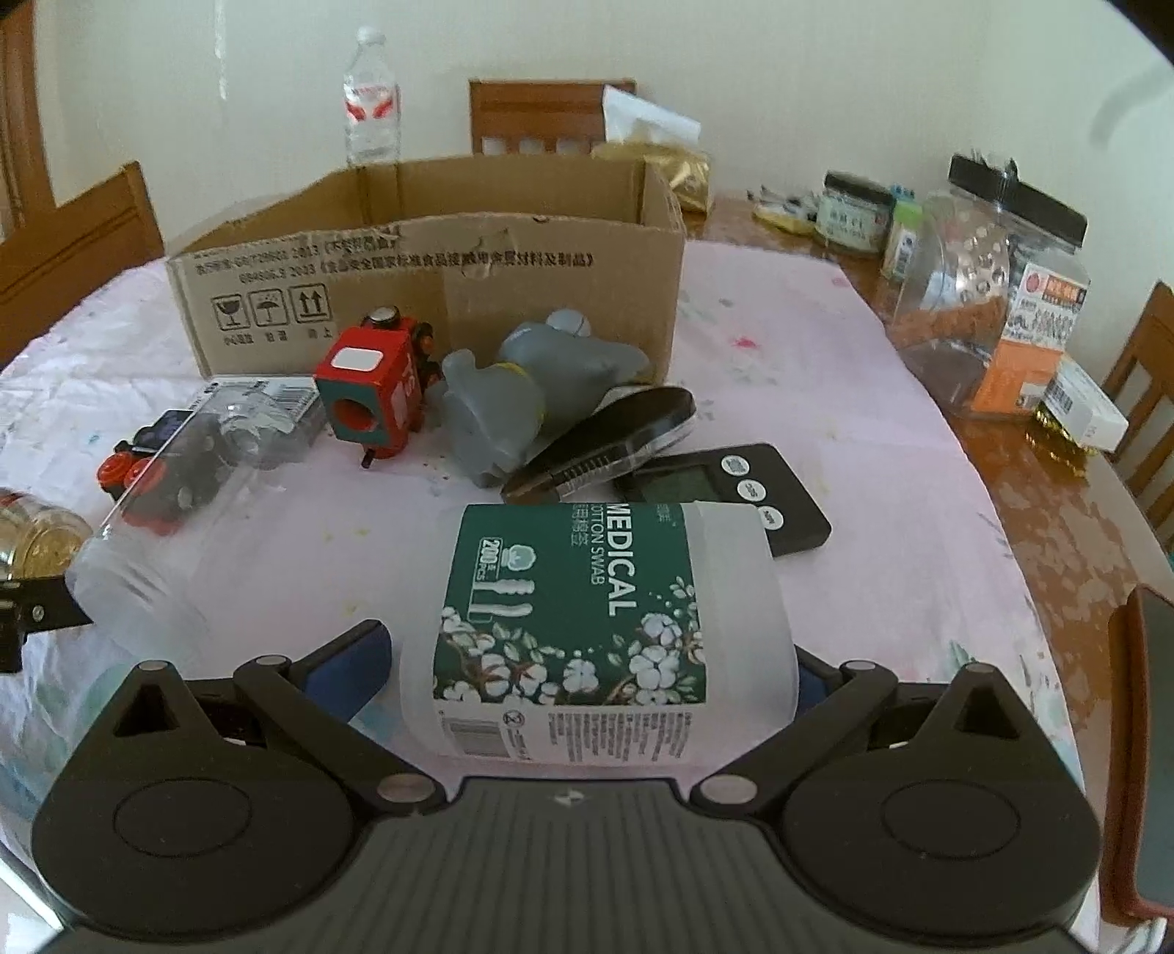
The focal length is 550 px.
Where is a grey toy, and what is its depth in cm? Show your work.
Location: (552, 376)
Endpoints: (450, 436), (589, 331)
Size in pixels = sqrt((589 - 450)^2 + (436 - 331)^2) = 174 px
True size: about 6.3 cm
Distance from the camera = focal length * true size / size in pixels = 550 * 6.3 / 174 = 19.9 cm
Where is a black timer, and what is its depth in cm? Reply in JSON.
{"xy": [756, 475], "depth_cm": 19.3}
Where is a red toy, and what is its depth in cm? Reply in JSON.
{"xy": [368, 385], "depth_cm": 17.0}
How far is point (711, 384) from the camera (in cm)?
25.1
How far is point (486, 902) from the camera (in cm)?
3.9
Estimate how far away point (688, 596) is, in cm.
11.3
